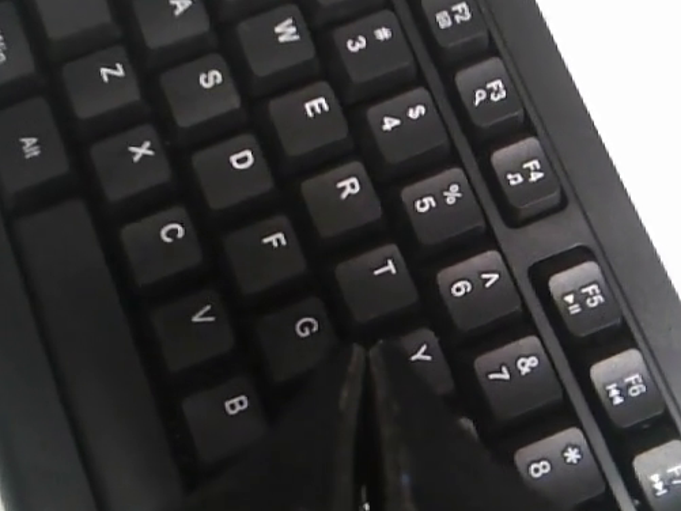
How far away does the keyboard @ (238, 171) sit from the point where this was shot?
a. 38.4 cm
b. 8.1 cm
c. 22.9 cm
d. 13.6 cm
d
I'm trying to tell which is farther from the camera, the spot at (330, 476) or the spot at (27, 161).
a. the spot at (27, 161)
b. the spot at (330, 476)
a
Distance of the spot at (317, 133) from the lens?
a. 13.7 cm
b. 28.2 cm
a
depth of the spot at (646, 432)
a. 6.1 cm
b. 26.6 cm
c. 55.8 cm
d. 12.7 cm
d
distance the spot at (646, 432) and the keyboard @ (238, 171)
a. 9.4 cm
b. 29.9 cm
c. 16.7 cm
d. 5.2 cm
a
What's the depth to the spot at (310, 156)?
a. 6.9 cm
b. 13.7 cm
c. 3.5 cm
b
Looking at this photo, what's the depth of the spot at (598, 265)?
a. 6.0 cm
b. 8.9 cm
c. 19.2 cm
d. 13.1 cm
d
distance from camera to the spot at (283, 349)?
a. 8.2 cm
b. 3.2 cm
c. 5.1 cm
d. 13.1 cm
d
